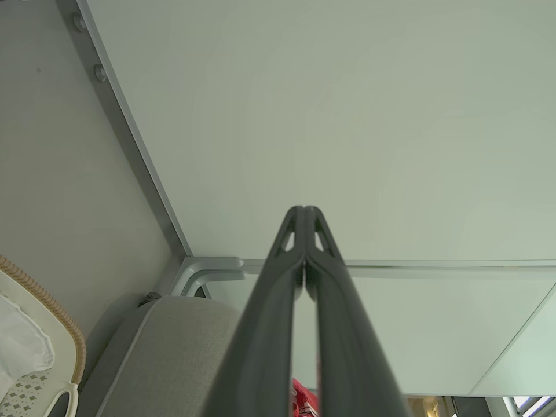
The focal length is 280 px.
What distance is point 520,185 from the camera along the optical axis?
1.807 ft

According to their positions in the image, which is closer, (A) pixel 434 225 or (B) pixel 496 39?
(B) pixel 496 39

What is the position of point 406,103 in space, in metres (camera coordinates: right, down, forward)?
(0.239, -0.195, 0.511)

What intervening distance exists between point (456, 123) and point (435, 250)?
12.68 inches

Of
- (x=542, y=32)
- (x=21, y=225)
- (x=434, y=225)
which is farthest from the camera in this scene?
(x=434, y=225)

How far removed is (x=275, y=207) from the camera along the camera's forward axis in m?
0.745

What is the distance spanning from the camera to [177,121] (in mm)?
643

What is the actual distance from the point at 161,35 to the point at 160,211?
0.451 metres

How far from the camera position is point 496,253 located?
65.6 centimetres

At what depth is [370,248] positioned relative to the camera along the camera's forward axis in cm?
70.5

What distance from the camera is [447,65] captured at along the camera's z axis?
0.462m

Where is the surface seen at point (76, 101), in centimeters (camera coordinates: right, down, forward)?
(-40.8, -21.7, 58.8)

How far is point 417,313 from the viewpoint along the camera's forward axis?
796mm

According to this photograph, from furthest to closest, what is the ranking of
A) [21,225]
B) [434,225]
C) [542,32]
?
[434,225], [21,225], [542,32]

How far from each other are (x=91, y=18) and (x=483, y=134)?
77.5cm

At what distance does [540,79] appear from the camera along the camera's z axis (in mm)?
442

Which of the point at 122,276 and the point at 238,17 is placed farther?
the point at 122,276

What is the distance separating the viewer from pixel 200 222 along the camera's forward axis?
0.798 metres

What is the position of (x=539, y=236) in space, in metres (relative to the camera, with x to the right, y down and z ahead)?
(0.616, 0.065, 0.602)

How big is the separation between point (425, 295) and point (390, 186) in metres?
0.364

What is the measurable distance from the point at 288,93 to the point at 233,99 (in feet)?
0.387

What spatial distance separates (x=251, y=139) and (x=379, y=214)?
34.2cm

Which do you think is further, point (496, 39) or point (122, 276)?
point (122, 276)
